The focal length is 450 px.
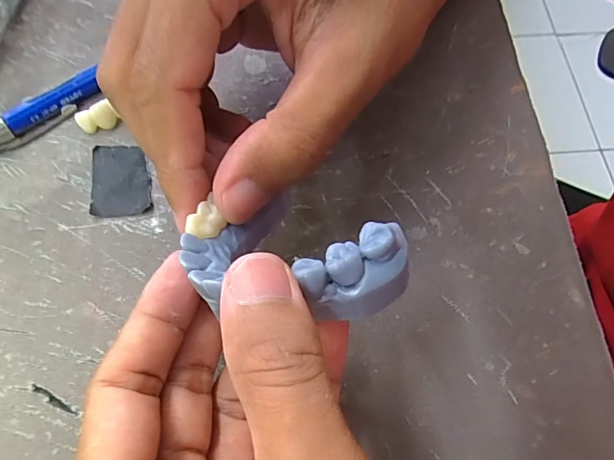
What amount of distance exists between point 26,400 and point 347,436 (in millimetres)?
123

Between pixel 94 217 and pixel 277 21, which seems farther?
pixel 94 217

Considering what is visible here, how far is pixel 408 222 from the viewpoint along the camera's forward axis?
186 millimetres

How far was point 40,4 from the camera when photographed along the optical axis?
0.231 metres

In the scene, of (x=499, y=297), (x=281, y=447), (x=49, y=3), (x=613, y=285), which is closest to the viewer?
(x=281, y=447)

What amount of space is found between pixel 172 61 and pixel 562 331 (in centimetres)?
15.7

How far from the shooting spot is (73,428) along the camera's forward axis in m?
0.143

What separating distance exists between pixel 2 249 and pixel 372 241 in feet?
0.474

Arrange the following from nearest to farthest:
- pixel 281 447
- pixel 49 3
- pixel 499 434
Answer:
pixel 281 447, pixel 499 434, pixel 49 3

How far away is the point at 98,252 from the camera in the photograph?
17.3cm

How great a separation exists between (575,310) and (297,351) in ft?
0.431

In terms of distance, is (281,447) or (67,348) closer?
(281,447)

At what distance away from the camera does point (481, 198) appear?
0.191 meters

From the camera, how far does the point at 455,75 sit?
0.221m

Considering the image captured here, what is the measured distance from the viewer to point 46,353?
0.154 meters

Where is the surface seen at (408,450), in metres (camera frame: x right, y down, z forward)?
(0.034, 0.074, 0.144)

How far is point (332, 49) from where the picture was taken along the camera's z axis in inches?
5.26

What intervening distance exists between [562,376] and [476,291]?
4.1 centimetres

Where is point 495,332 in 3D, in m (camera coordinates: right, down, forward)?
(0.069, 0.038, 0.164)

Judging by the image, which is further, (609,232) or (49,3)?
(609,232)

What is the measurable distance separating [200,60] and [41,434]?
0.127 m

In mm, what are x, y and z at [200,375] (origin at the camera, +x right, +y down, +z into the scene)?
(-32, 44, 131)

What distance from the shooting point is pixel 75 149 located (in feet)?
0.635
